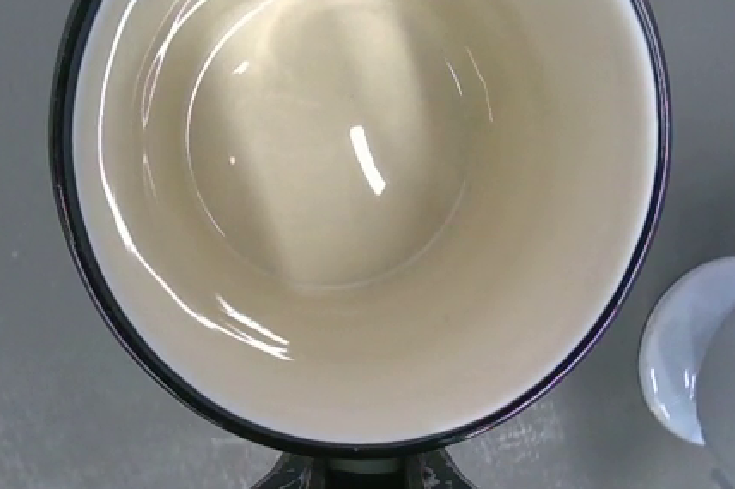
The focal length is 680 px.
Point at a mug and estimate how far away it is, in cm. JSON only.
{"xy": [361, 153], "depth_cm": 12.9}
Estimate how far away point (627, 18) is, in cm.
10.0
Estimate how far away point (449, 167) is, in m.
0.13
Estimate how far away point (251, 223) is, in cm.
12.7
